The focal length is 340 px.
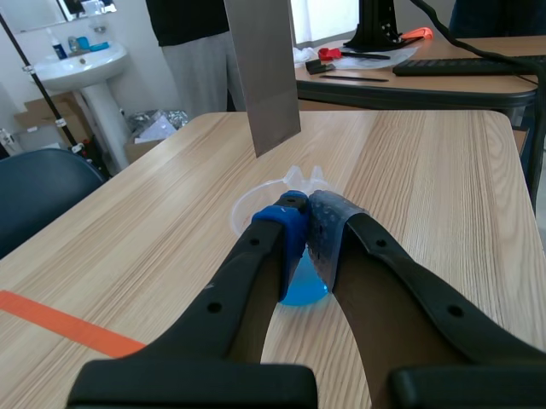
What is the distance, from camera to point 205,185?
0.50 metres

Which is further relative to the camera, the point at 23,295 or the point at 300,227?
the point at 23,295

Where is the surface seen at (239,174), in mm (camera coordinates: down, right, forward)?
(-55, -56, 512)

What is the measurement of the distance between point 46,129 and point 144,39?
0.84 m

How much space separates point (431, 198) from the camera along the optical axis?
1.279 feet

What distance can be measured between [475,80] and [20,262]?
785mm

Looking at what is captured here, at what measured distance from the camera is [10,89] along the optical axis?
6.839ft

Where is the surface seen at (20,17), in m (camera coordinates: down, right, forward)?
(-1.175, -1.548, 2.021)

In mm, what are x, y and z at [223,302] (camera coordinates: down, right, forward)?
(17, -10, 63)

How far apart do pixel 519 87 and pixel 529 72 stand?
0.221 feet

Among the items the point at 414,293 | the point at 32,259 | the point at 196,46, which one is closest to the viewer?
the point at 414,293

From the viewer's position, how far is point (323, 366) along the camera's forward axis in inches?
9.80

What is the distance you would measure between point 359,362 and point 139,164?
50.7cm

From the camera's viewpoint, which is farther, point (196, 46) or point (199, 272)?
point (196, 46)

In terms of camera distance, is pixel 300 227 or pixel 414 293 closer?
pixel 414 293

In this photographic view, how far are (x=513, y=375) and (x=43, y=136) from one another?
252.1cm

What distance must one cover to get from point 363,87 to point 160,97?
80.09 inches

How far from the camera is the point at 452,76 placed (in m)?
0.65

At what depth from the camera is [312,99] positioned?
2.560 ft

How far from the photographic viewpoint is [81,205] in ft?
1.68

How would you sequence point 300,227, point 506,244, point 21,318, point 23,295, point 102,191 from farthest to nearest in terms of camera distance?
point 102,191 > point 23,295 > point 21,318 > point 506,244 > point 300,227

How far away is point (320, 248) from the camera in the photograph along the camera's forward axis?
10.8cm

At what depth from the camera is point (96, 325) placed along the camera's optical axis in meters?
0.32
